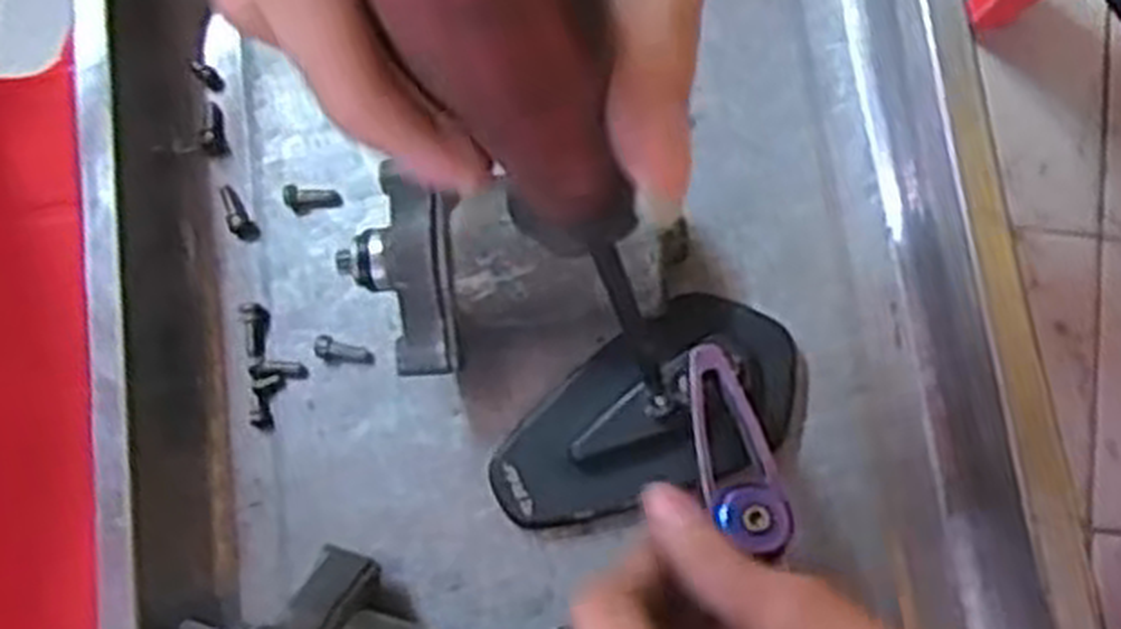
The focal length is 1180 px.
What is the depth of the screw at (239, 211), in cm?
42.8
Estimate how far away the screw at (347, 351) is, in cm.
41.4
